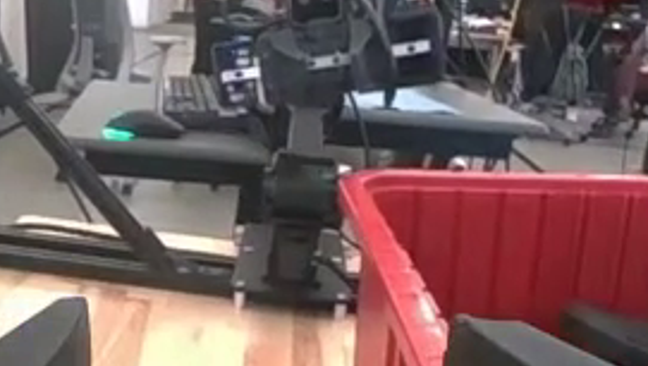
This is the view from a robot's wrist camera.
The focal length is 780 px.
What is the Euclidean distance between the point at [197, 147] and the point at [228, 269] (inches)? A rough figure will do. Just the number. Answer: 15
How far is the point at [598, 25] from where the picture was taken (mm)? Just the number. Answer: 5595
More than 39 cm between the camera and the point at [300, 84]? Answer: Yes.
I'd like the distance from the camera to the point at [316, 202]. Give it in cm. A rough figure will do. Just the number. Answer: 81
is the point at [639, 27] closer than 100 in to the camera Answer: No.
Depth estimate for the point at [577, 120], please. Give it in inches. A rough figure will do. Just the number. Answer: 229
